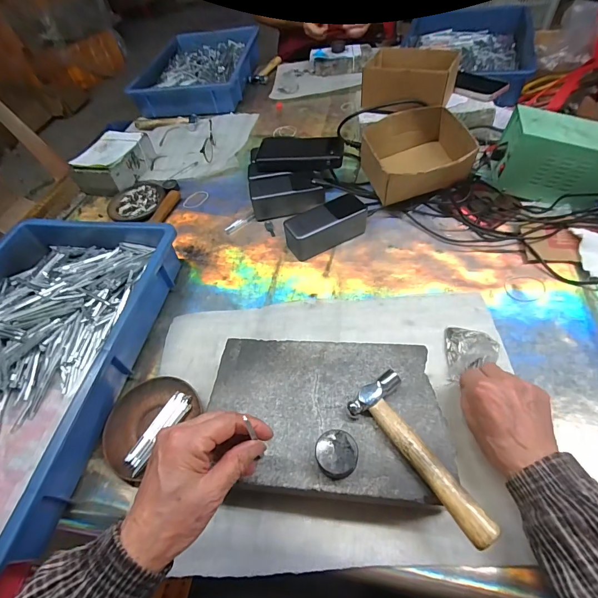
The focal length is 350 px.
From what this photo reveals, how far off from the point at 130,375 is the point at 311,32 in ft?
3.516

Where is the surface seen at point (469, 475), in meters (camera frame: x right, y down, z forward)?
(0.177, 0.184, 0.365)

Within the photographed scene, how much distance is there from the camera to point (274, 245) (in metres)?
0.584

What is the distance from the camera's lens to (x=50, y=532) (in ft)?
1.194

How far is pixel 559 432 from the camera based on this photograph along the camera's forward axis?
1.226 ft

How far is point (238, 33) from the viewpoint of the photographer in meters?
1.124

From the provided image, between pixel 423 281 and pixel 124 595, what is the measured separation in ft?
1.506

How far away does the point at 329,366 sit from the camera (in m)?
0.381

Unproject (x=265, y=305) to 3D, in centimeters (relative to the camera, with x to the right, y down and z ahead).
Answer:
(-4.9, 1.0, 50.8)

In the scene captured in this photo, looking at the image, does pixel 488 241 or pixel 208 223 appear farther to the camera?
pixel 208 223

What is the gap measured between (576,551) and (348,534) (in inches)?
7.11

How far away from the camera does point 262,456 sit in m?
0.335

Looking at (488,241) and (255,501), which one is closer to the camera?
(255,501)

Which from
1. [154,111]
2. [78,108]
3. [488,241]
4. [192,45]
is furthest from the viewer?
[78,108]

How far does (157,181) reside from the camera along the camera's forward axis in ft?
2.354

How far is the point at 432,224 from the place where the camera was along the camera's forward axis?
0.577m

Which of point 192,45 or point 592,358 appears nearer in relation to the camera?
point 592,358

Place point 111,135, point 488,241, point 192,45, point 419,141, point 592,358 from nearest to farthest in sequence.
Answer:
point 592,358 → point 488,241 → point 419,141 → point 111,135 → point 192,45

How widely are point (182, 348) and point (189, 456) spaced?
0.826 feet

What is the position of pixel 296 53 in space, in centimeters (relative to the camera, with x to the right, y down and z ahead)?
(-0.8, -83.3, 118.7)

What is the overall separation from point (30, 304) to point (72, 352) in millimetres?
111

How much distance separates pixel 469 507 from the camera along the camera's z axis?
280mm

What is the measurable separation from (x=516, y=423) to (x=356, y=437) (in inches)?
5.56
